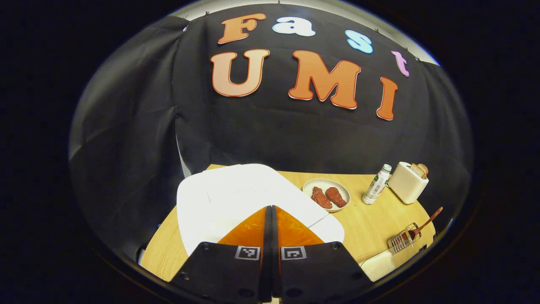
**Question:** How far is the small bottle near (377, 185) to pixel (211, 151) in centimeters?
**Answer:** Roughly 85 cm

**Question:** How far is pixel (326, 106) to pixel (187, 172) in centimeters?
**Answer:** Roughly 99 cm

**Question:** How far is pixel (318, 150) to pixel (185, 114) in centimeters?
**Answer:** Roughly 79 cm

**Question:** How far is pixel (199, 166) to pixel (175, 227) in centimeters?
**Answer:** Roughly 61 cm

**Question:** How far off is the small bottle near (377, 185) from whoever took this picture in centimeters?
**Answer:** Roughly 35 cm

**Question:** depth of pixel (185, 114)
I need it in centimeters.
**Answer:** Roughly 65 cm

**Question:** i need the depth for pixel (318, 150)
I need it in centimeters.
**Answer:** Roughly 66 cm

